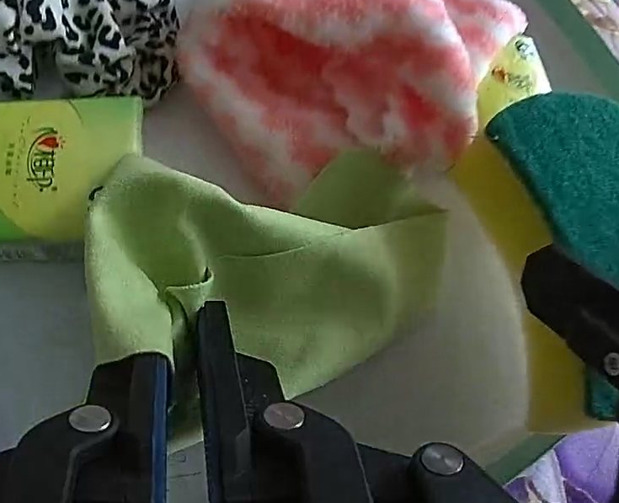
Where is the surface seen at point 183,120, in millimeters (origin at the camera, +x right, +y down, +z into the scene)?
(-42, -45, 168)

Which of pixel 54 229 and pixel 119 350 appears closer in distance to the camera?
pixel 119 350

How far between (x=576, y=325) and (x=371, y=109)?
0.09 m

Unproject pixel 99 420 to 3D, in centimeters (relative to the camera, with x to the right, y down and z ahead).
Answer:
(-3.2, 2.8, 7.5)

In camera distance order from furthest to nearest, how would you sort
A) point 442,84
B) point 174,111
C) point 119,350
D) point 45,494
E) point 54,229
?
point 174,111
point 442,84
point 54,229
point 119,350
point 45,494

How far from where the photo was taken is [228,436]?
0.08 metres

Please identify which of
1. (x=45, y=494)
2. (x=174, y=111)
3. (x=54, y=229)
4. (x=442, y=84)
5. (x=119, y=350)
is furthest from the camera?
(x=174, y=111)

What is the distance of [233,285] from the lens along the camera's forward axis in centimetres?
12.5

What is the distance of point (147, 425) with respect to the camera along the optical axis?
0.264 feet

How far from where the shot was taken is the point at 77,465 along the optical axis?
0.07m

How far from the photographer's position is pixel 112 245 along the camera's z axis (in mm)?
114

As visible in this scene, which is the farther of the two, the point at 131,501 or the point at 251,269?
the point at 251,269

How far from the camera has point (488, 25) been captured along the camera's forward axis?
0.575 ft

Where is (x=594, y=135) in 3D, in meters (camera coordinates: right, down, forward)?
(0.089, -0.031, 0.138)

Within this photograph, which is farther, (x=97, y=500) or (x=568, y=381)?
(x=568, y=381)

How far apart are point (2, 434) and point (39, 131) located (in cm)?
9.1

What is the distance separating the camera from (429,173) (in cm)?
15.9

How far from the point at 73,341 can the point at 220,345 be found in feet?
0.20

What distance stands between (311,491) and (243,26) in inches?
4.97

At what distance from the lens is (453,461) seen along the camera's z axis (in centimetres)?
7.7

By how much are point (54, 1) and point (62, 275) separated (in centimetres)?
8.6

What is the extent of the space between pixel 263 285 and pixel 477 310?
8.5cm

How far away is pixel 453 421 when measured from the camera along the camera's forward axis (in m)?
0.16
